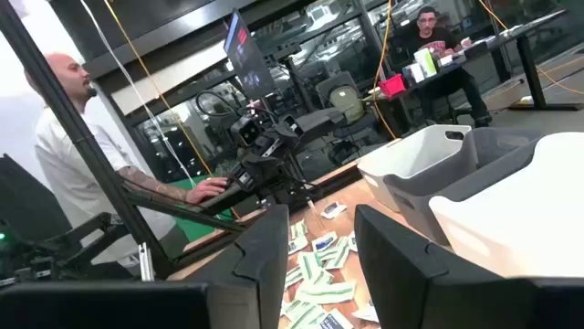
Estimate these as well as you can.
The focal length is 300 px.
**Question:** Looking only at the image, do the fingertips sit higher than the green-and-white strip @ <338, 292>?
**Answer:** yes

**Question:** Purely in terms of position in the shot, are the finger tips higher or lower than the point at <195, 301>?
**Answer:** higher

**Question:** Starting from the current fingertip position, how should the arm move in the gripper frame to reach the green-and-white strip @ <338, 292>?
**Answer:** 4.2 centimeters to the right; 24.2 centimeters down; 21.6 centimeters forward

